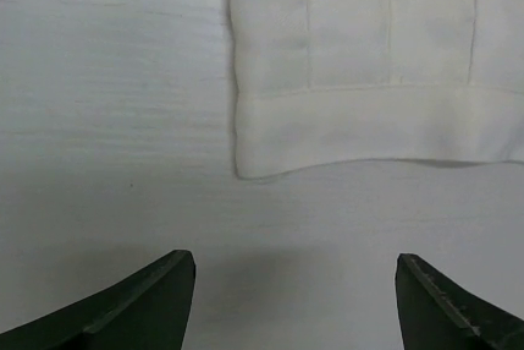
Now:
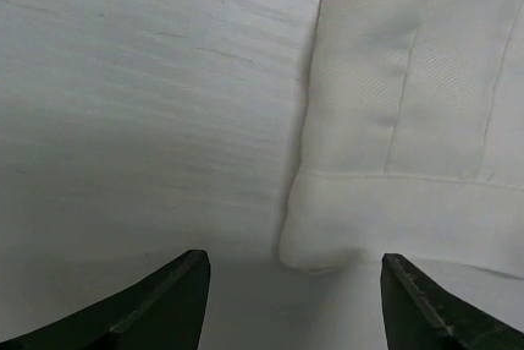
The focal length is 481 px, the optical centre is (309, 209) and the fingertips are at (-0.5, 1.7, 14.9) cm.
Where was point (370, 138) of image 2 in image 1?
[290, 62]
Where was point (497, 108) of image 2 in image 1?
[395, 18]
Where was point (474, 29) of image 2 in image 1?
out of view
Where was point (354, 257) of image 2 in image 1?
[301, 164]
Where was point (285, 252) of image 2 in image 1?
[242, 168]
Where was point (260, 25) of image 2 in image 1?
out of view
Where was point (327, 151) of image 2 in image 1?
[257, 78]
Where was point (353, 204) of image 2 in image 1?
[289, 119]
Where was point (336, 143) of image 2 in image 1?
[263, 70]
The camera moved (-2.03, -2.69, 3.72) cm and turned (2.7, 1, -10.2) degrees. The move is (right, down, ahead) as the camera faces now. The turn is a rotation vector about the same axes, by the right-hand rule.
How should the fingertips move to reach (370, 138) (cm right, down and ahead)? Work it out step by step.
In image 1: (290, 62)
Lens distortion: small
Without the rotation = (290, 62) rotated by (-2.7, -1, 10.2) degrees = (306, 85)
Parallax in x = 306 - 370 = -64 px
Pixels from centre = 306 - 309 = -3 px
Depth = (focal length * move right - pixels from centre * move ahead) / parallax = (481 * (-2.03) - (-3) * 3.72) / (-64) = (-976.43 - (-11.16)) / (-64) = -965.27 / (-64) = 15.1 cm
Right of the camera = (x - centre x) * depth / focal length = (370 - 309) * 15.1 / 481 = 1.9 cm
Down from the camera = (y - centre y) * depth / focal length = (138 - 209) * 15.1 / 481 = -2.2 cm
Offset = (right, down, depth) - fingertips = (1.9, -2.2, 15.1) - (-0.5, 1.7, 14.9) = (2.4, -3.9, 0.2) cm
Would closing now pinch that exact spot? no
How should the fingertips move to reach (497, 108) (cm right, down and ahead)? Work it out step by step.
In image 1: (395, 18)
Lens distortion: small
Without the rotation = (395, 18) rotated by (-2.7, -1, 10.2) degrees = (415, 61)
Parallax in x = 415 - 497 = -82 px
Pixels from centre = 415 - 309 = 106 px
Depth = (focal length * move right - pixels from centre * move ahead) / parallax = (481 * (-2.03) - 106 * 3.72) / (-82) = (-976.43 - 394.32) / (-82) = -1370.75 / (-82) = 16.7 cm
Right of the camera = (x - centre x) * depth / focal length = (497 - 309) * 16.7 / 481 = 6.5 cm
Down from the camera = (y - centre y) * depth / focal length = (108 - 209) * 16.7 / 481 = -3.5 cm
Offset = (right, down, depth) - fingertips = (6.5, -3.5, 16.7) - (-0.5, 1.7, 14.9) = (7.0, -5.2, 1.8) cm
Would closing now pinch that exact spot? no
